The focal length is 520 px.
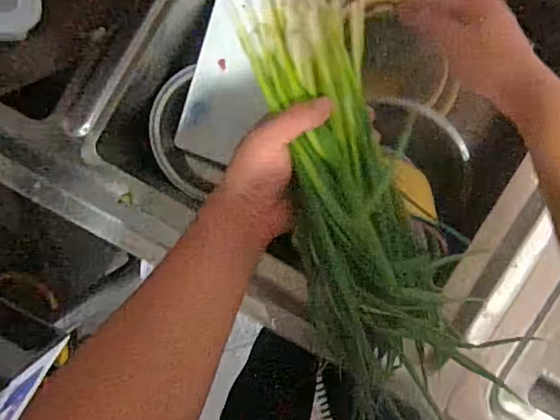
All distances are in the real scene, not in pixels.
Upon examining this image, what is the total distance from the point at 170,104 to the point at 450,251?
1.298 feet

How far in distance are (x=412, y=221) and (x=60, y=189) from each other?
0.36m

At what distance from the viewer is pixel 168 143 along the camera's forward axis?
26.92 inches

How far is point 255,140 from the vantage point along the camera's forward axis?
0.42 m

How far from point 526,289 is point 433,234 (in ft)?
0.57

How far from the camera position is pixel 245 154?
1.388 ft

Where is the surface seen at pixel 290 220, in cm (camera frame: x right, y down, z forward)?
(1.1, 0.9, 44.1)

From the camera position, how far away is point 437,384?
566 millimetres

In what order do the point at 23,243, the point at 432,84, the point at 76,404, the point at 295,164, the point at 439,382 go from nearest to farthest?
the point at 76,404 → the point at 295,164 → the point at 439,382 → the point at 432,84 → the point at 23,243

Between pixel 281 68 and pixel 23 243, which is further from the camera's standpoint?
pixel 23 243

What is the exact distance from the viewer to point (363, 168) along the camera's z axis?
1.409 ft

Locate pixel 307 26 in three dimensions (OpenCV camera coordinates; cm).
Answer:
(2.4, -14.7, 41.5)

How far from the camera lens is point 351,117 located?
0.42m

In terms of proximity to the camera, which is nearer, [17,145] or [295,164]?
[295,164]

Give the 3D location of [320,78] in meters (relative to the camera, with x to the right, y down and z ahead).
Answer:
(0.035, -0.108, 0.423)

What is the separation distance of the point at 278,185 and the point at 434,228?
15.6 centimetres

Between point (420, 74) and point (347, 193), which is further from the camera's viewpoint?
point (420, 74)

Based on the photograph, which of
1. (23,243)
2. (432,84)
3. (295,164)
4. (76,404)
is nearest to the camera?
(76,404)

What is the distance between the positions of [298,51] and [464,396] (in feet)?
1.38

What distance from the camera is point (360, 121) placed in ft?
1.41

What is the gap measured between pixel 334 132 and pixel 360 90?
51mm

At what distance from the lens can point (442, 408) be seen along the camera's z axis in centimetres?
56.1

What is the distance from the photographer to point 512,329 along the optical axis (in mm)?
556
